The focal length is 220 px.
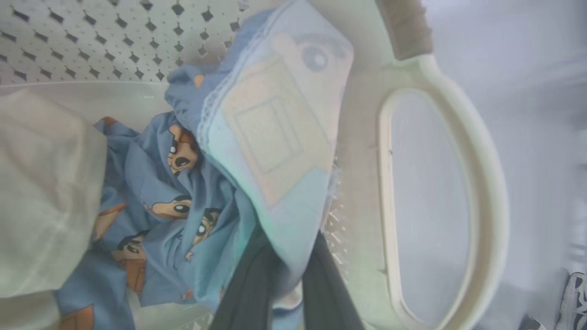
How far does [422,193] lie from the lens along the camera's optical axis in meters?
0.312

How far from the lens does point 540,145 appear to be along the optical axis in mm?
499

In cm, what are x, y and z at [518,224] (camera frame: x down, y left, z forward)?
(9.5, -45.1, 43.5)

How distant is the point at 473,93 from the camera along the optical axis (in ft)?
1.204

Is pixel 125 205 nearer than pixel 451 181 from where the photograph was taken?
Yes

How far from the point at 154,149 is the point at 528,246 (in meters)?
0.658

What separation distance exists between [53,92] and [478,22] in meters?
0.565

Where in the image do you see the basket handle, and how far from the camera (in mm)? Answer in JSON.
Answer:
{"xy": [482, 183], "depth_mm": 72}

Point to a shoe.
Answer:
(575, 298)

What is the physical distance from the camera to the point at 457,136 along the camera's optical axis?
7.6cm

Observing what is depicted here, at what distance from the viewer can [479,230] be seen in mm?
75

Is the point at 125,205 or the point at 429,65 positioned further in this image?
the point at 125,205

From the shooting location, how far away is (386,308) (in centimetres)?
10.7

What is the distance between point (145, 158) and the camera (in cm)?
13.0

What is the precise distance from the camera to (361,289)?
0.392 ft

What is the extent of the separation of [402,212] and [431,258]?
9.8 cm

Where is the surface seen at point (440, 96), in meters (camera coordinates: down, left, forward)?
(-0.027, -0.050, 0.075)

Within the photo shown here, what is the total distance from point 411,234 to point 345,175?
24.8cm

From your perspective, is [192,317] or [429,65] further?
[192,317]
